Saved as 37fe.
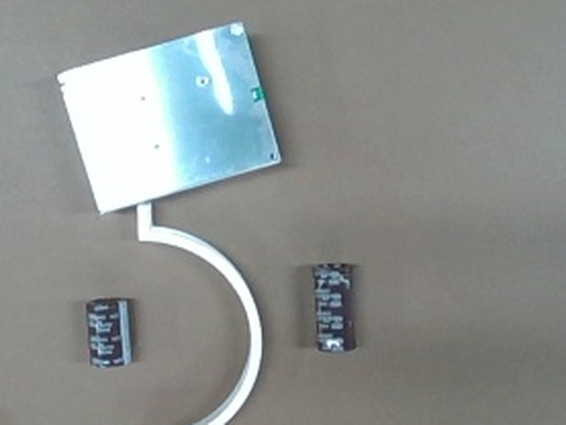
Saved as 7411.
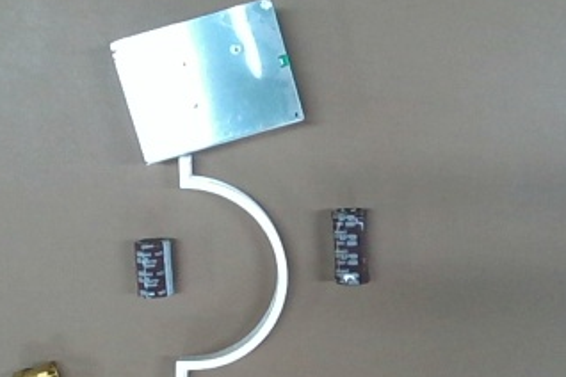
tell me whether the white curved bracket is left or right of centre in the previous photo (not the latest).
left
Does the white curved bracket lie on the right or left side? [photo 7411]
left
